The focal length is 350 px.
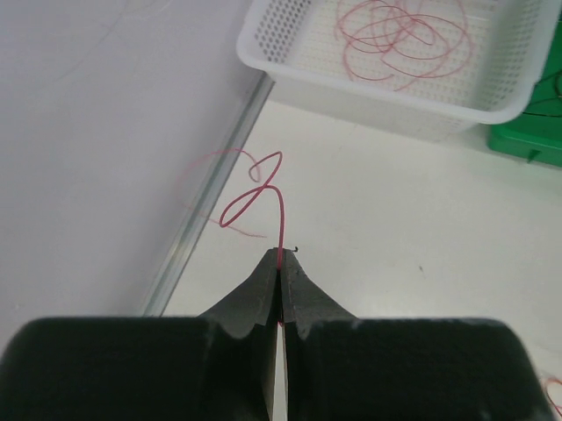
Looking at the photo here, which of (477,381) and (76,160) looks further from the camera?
(76,160)

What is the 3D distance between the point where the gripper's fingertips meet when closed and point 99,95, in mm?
293

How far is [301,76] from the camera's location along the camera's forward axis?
16.51 inches

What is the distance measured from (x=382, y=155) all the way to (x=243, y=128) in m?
0.227

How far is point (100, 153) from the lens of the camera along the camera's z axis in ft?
1.210

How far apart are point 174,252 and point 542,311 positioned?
48.9 centimetres

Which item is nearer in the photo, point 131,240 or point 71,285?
point 71,285

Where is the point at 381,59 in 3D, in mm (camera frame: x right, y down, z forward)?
(164, -240, 511)

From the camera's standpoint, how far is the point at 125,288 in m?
0.485

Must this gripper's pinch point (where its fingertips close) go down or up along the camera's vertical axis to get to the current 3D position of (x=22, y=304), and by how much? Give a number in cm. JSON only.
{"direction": "down", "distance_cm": 7.0}

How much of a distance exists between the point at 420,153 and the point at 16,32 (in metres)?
0.451

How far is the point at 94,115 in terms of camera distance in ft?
1.134

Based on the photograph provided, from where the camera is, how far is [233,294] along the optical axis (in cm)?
9.4

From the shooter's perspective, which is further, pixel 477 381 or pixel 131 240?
pixel 131 240

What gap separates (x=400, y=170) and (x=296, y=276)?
0.408 m

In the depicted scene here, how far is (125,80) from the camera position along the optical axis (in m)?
0.364

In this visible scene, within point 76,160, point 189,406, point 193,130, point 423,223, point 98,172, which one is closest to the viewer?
point 189,406

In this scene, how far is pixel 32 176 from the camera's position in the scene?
0.312 m

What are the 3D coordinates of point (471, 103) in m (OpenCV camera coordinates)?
(0.273, -0.159, 0.461)

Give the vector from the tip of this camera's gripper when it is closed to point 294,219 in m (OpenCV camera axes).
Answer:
(0.031, -0.016, 0.333)

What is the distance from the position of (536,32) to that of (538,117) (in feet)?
0.385

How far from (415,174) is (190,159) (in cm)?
32.4

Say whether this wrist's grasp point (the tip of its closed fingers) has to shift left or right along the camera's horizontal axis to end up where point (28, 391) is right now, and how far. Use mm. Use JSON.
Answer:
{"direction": "left", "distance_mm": 19}

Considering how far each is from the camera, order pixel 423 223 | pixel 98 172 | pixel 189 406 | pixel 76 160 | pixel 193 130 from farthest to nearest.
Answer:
1. pixel 193 130
2. pixel 423 223
3. pixel 98 172
4. pixel 76 160
5. pixel 189 406

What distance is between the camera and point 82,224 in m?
0.382

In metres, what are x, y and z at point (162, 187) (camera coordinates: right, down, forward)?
(-0.155, -0.044, 0.485)

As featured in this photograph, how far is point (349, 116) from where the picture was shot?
1.627 ft
